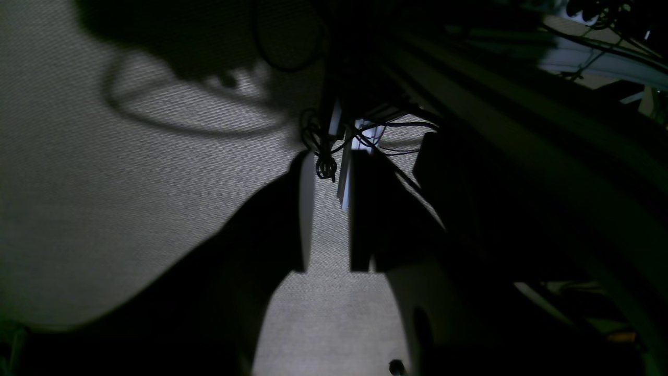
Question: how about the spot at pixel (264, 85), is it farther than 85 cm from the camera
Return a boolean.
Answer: False

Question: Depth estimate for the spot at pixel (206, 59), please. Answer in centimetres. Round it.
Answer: 53 cm from the camera.

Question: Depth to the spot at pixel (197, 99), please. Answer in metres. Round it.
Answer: It's 0.57 m away.

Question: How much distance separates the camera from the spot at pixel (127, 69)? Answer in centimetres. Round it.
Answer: Estimated at 53 cm.

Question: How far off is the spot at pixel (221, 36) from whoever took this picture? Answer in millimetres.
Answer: Roughly 511 mm.

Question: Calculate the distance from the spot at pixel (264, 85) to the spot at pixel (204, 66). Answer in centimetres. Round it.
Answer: approx 11 cm

